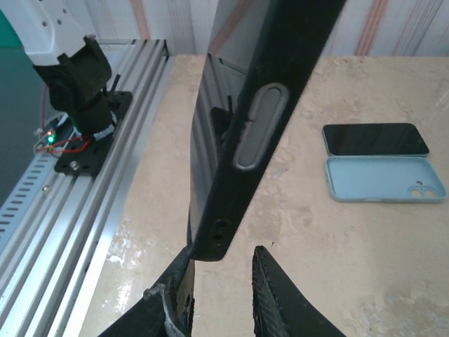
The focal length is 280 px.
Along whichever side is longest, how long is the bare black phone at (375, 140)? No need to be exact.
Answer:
approx. 0.15 m
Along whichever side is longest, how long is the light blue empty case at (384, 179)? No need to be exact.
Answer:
approx. 0.15 m
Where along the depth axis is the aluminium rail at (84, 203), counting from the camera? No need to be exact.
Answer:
approx. 0.40 m
